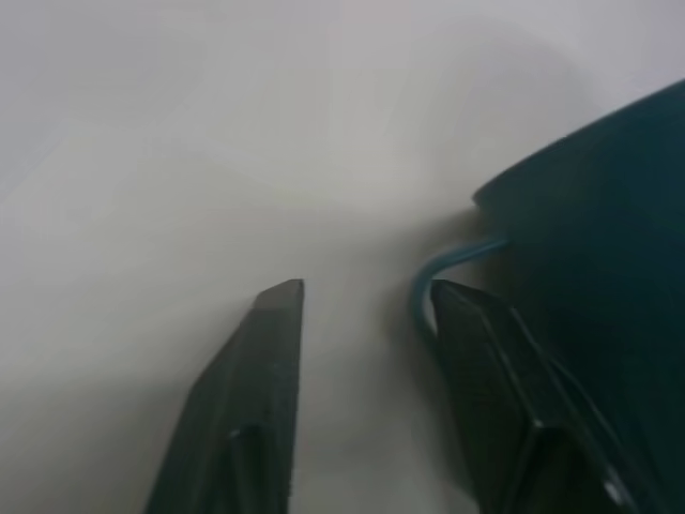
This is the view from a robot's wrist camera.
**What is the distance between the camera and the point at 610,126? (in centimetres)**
7.8

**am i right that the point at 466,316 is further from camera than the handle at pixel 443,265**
No

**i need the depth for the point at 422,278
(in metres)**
0.107

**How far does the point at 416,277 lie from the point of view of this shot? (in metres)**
0.111

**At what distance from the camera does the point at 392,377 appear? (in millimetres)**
98

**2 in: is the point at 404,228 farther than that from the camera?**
Yes

